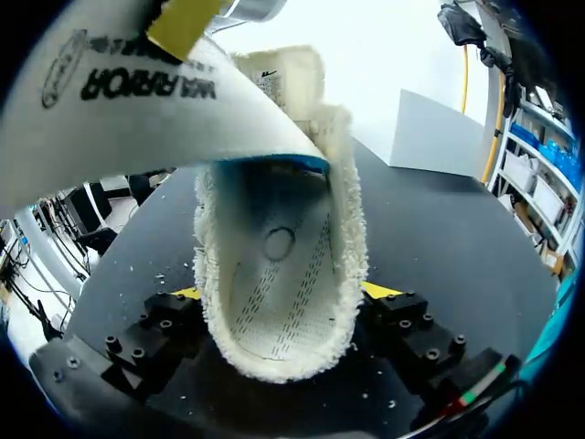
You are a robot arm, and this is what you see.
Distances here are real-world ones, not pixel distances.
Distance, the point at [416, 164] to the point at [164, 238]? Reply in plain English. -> Around 39.4 cm.
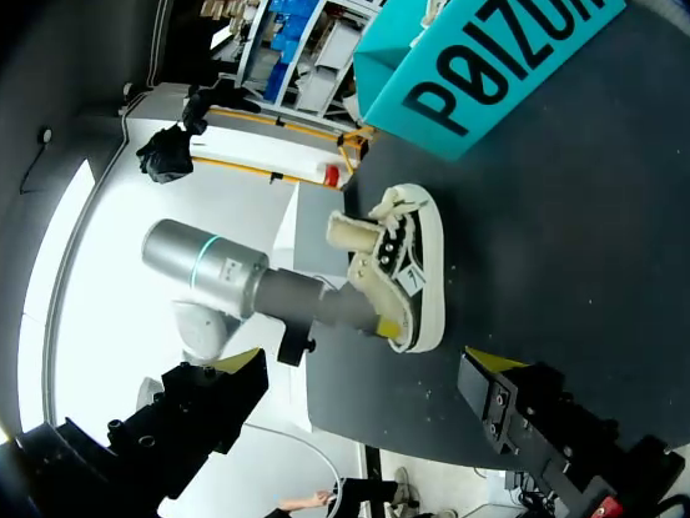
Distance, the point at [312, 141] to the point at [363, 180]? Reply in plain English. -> Around 189.5 cm.
